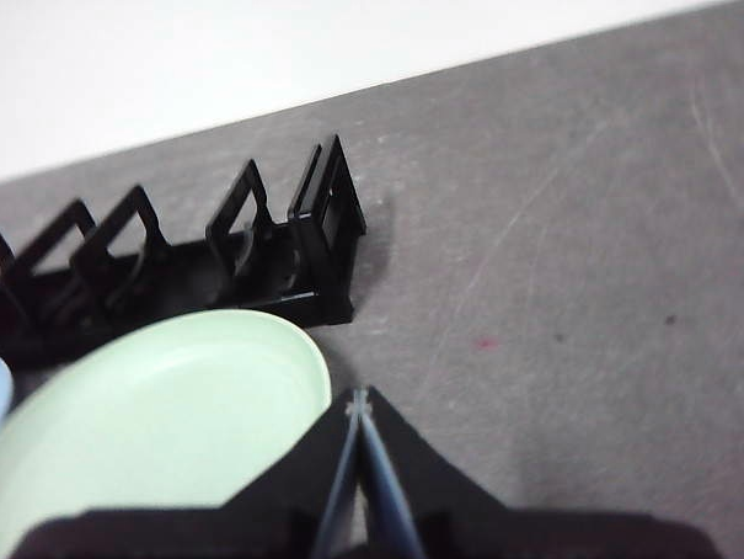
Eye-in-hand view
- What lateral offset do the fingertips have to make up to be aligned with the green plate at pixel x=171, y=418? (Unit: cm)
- Left: 10.8 cm
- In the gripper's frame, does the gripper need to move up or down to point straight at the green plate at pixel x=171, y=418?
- Down
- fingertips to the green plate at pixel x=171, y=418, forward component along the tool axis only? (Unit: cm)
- 15.7 cm
